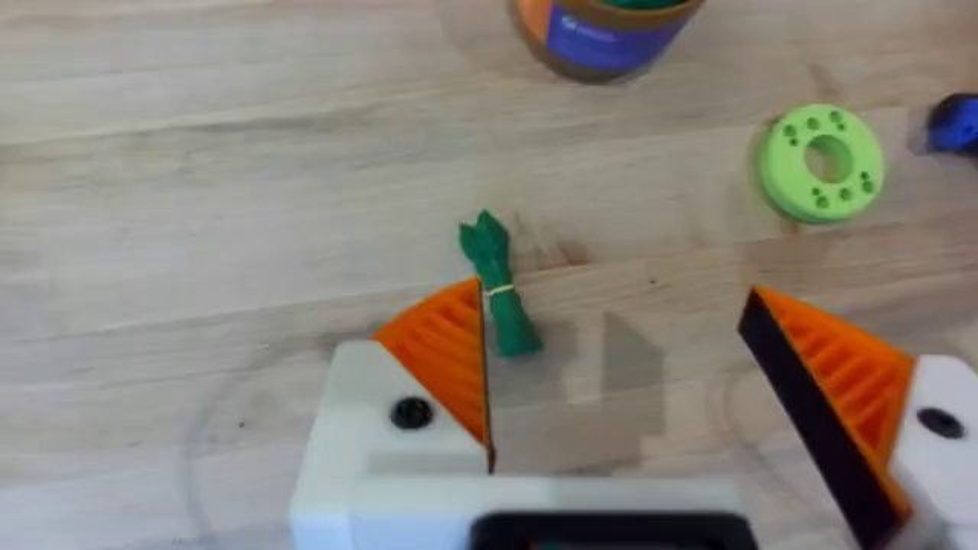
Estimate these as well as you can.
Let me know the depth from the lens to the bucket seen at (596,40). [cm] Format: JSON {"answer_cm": 36.0}
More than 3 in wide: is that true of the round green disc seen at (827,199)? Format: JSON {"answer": true}
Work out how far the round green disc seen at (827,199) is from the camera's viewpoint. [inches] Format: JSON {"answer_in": 15.8}
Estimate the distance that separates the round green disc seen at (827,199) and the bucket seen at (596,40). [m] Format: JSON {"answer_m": 0.204}
